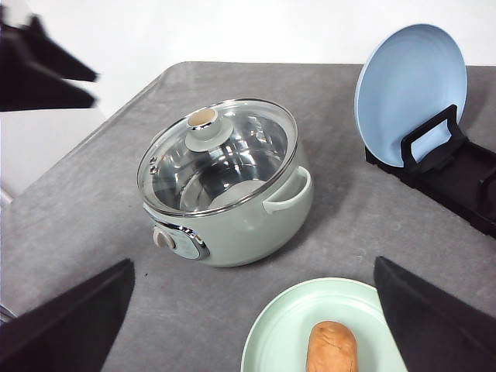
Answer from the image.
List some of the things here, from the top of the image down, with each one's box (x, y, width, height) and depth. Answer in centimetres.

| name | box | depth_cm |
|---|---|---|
| light blue plate | [354, 24, 113, 143] | 51.8 |
| glass pot lid | [137, 98, 161, 118] | 58.4 |
| electric cooking pot | [137, 98, 176, 169] | 60.8 |
| black dish rack | [365, 105, 131, 133] | 51.0 |
| green plate | [241, 277, 166, 95] | 41.9 |
| brown potato | [306, 321, 51, 51] | 35.0 |

